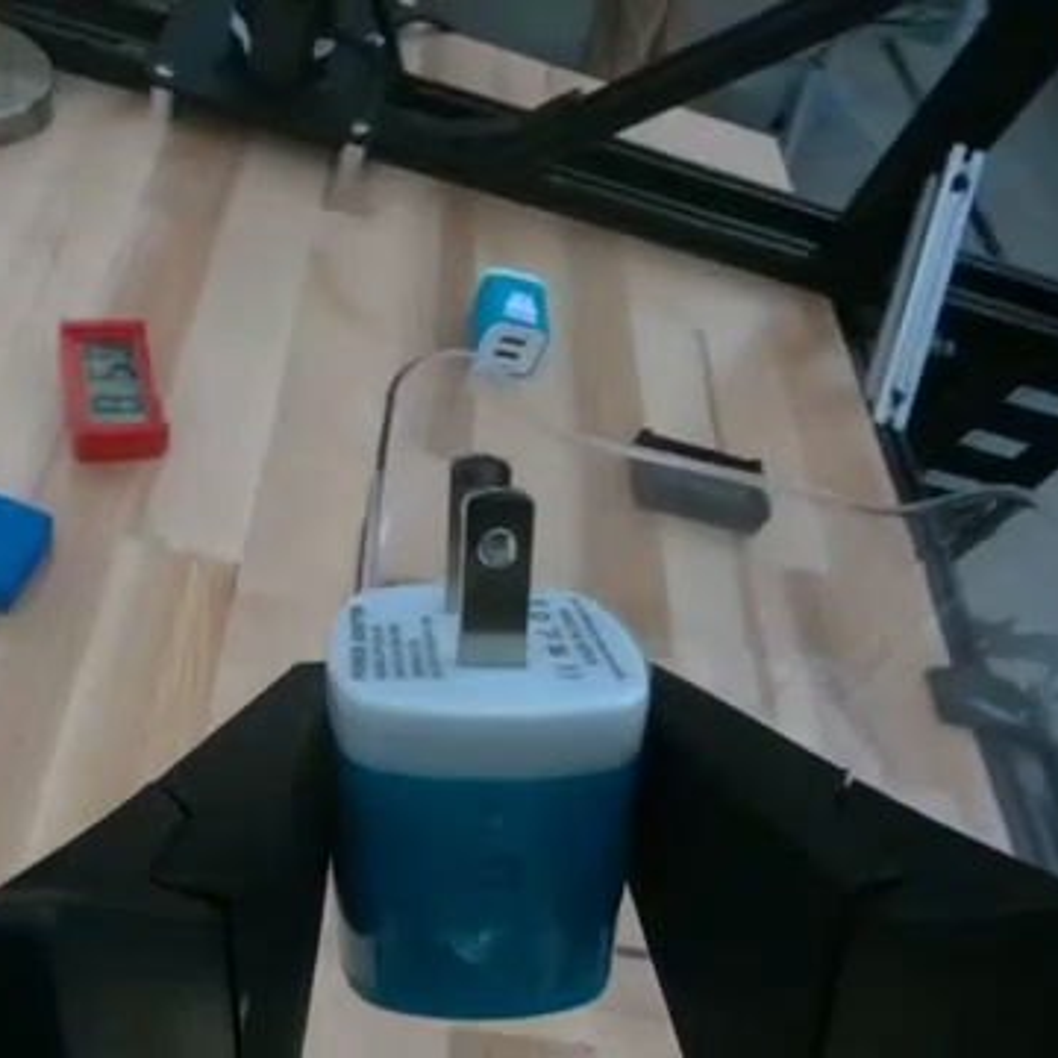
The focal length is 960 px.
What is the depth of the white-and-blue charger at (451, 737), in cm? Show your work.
Actual size ≈ 2.7 cm
Endpoints: (333, 737), (642, 737)
Size in pixels = 642 - 333 = 309 px
Depth = focal length × actual size / size in pixels = 960 × 2.7 / 309 = 8.4 cm
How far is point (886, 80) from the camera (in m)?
2.983
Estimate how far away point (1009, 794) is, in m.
0.391
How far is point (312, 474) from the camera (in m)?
0.396
